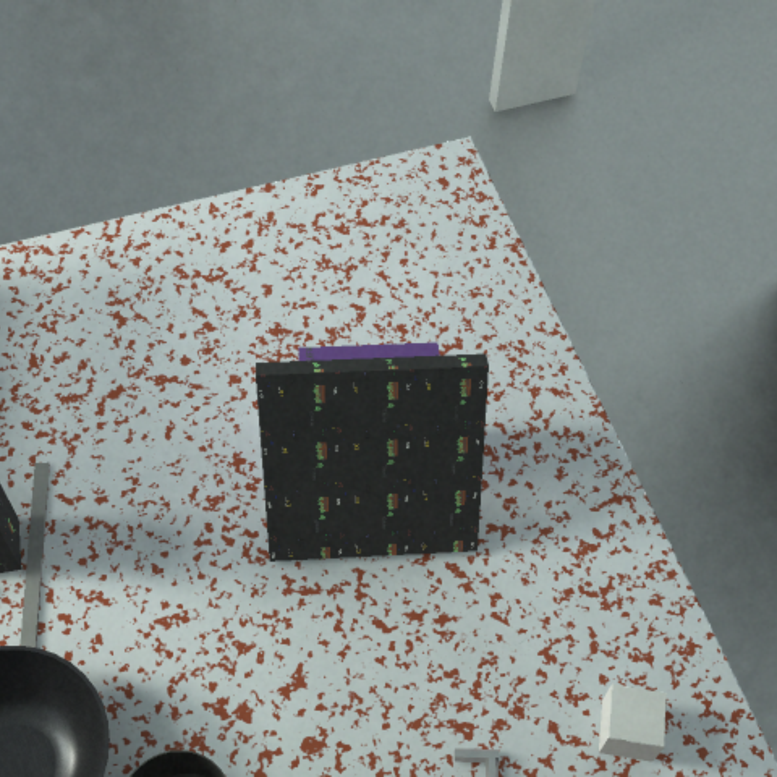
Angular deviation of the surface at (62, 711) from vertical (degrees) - 49°
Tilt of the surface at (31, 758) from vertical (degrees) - 90°
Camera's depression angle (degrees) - 58°
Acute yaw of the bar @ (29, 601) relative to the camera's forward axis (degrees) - 7°
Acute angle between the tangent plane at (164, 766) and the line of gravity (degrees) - 1°
